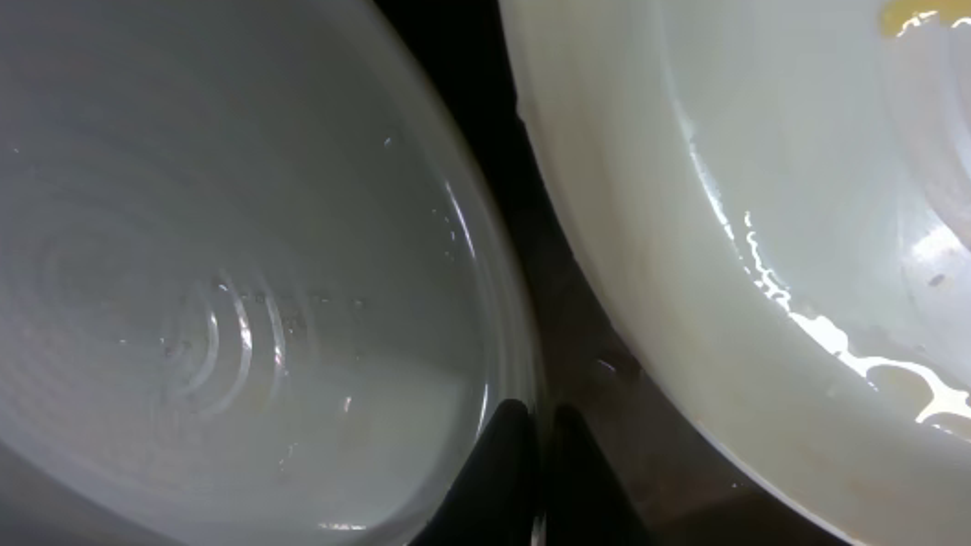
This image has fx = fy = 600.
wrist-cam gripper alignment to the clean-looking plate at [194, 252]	Left: 6.4 cm, then up: 1.9 cm
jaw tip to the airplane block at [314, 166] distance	Not in this picture
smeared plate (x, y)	[782, 160]
